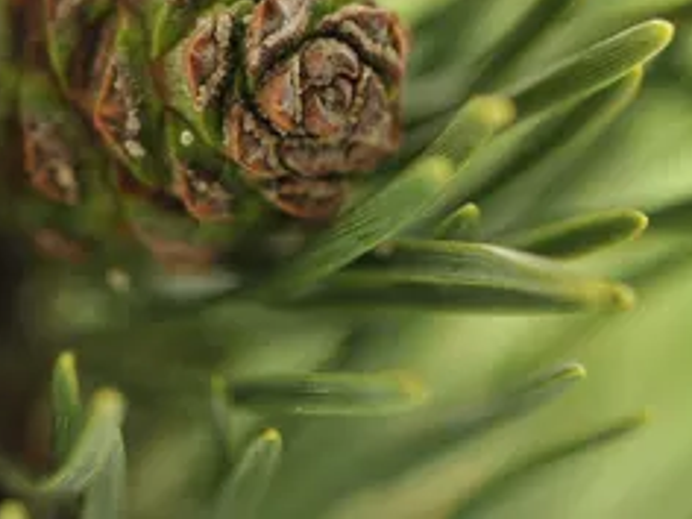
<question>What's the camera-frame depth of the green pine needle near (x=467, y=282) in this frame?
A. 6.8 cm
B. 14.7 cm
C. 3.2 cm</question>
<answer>B</answer>
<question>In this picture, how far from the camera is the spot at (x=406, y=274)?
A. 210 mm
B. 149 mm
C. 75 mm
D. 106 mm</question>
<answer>B</answer>
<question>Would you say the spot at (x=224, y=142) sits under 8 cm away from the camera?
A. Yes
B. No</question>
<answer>B</answer>
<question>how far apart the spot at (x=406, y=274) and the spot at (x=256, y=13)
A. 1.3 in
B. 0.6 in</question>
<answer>B</answer>
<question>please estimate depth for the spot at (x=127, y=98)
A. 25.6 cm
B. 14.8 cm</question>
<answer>B</answer>
